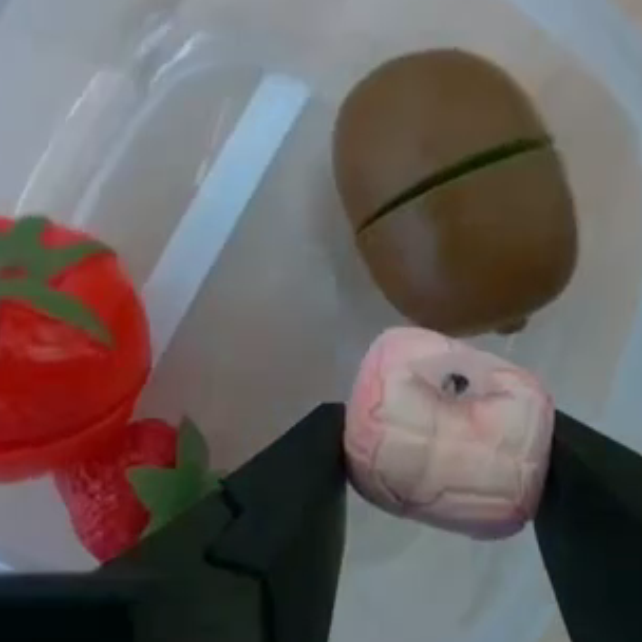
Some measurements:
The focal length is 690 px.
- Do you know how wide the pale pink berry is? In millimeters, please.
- ~28 mm
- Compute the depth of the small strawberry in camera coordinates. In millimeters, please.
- ~157 mm
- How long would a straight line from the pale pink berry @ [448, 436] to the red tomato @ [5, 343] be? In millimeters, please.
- ~97 mm
